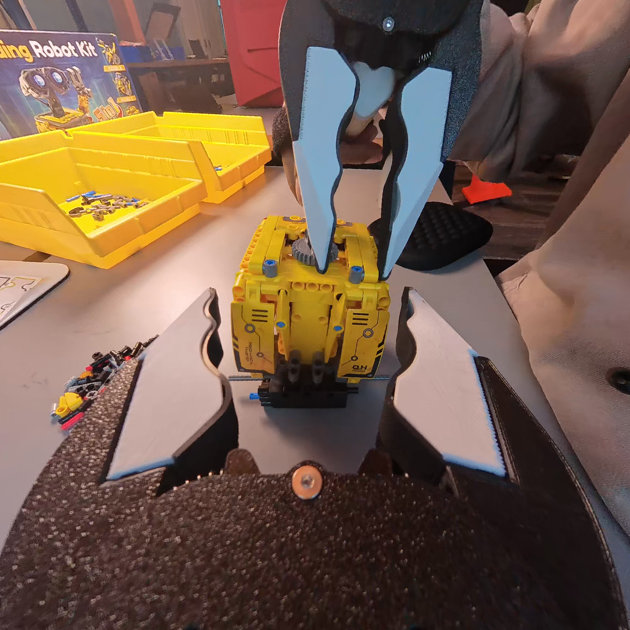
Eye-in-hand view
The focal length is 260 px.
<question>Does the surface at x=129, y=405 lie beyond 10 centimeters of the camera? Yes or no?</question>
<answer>no</answer>
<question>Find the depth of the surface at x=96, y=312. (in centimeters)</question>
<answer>28.3 centimeters</answer>
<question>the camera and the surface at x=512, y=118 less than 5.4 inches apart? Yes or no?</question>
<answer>no</answer>
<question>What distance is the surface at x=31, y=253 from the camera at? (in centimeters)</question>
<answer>36.9 centimeters</answer>
